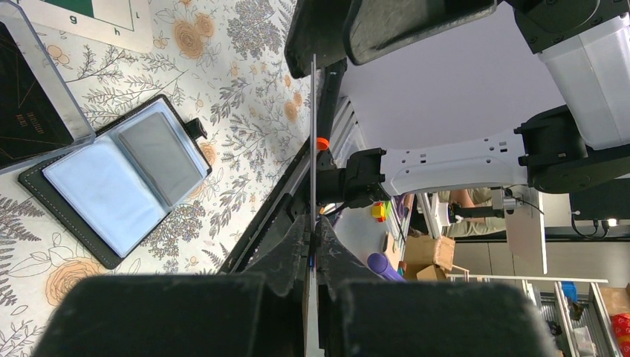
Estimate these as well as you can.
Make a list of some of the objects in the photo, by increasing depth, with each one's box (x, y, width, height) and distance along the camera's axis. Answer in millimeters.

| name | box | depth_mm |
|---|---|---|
| black card holder | [18, 94, 194, 175] | 238 |
| clear plastic box | [0, 0, 95, 174] | 244 |
| cardboard box | [403, 236, 52, 44] | 3196 |

